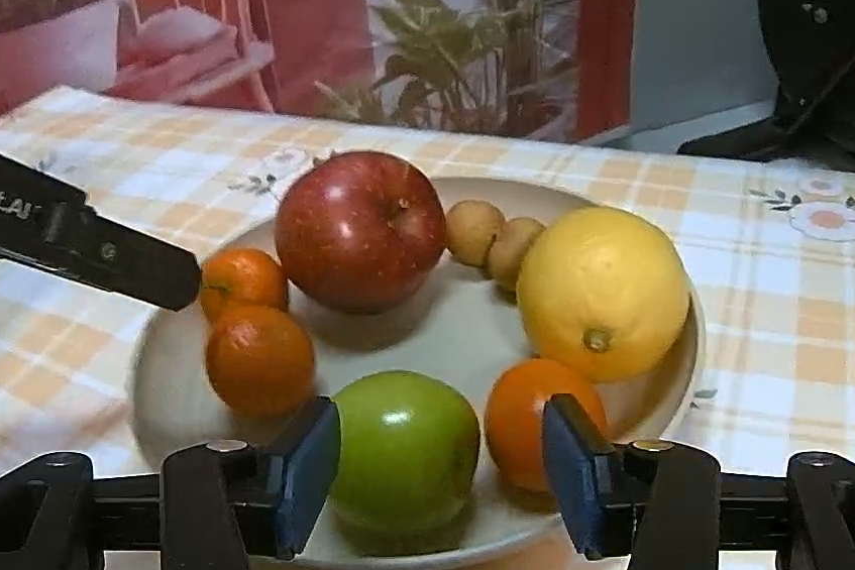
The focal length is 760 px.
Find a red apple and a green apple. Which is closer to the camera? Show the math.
Red apple: at (360, 228), depth: about 26.3 cm
Green apple: at (411, 438), depth: about 18.7 cm
Comparison: 18.7 < 26.3
Answer: green apple
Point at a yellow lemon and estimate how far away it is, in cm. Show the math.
Position in the image: (602, 293)
Endpoints: (526, 255), (681, 330)
Span in pixels = sqrt((681 - 526)^2 + (330 - 255)^2) = 172 px
True span: about 5.4 cm
Depth = focal length * true span / span in pixels = 760 * 5.4 / 172 = 23.9 cm
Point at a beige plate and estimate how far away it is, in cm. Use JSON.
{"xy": [461, 333], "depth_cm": 28.0}
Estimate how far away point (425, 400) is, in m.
0.195
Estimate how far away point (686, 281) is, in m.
0.230
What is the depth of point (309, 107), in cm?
81.8
